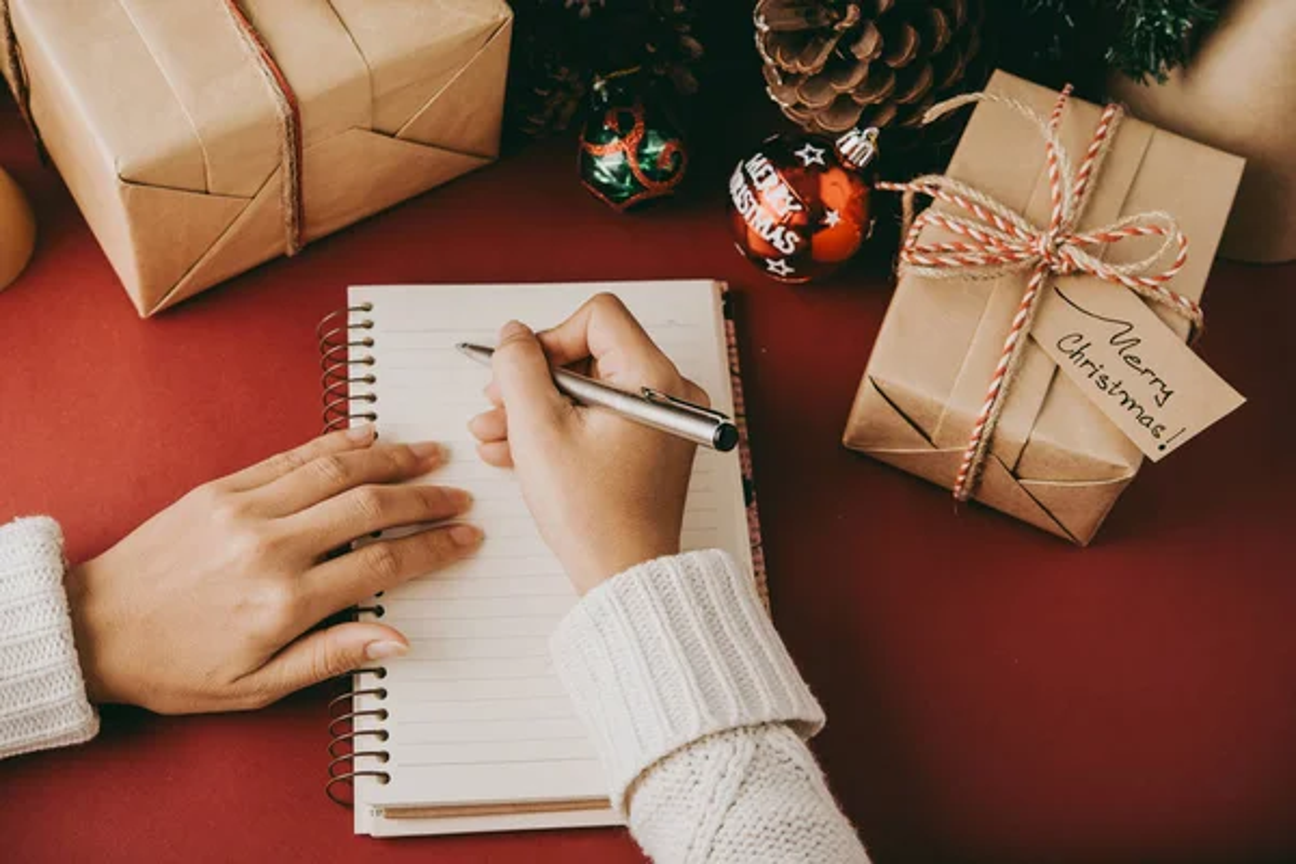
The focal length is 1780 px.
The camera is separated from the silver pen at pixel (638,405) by 64.5 centimetres.
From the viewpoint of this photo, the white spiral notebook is 67.6 centimetres away.
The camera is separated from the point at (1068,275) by 68.6 centimetres.
